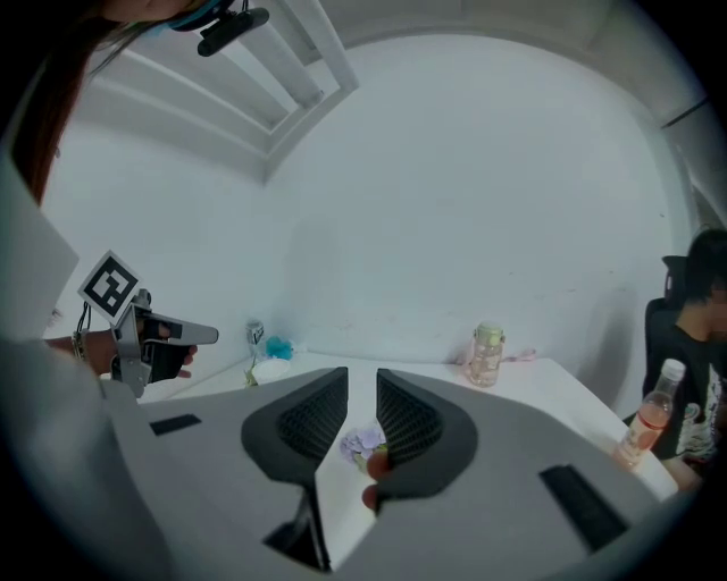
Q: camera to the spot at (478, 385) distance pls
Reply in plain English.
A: From the lens, the spot at (478, 385) is about 39.5 centimeters away.
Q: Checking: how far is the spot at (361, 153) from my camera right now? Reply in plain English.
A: The camera sees the spot at (361, 153) at a depth of 56.3 centimeters.
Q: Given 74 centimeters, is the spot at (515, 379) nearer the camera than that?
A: yes
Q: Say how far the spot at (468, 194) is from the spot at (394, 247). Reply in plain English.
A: The actual distance between the spot at (468, 194) and the spot at (394, 247) is close to 31.0 centimeters.
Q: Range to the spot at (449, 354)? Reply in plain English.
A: The spot at (449, 354) appears at a camera distance of 54.8 centimeters.
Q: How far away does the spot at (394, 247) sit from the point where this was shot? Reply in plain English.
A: The range from the camera to the spot at (394, 247) is 56.8 centimeters.
